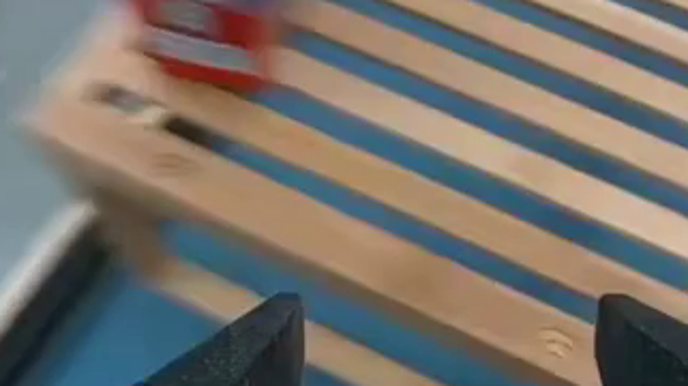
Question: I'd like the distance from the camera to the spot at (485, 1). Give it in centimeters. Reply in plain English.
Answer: Relative to the camera, the spot at (485, 1) sits at a depth of 27.3 cm.

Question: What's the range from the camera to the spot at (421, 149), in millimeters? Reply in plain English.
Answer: The estimated depth of the spot at (421, 149) from the camera is 251 mm.

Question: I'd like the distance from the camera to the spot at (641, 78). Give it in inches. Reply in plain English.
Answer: Looking through the camera, the spot at (641, 78) is about 10.0 in away.

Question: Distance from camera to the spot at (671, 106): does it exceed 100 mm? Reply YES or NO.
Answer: YES

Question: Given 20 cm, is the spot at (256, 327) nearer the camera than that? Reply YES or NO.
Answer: YES

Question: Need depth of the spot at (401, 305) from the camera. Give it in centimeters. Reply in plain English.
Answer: Along the camera's viewing axis, the spot at (401, 305) is 22.0 cm out.

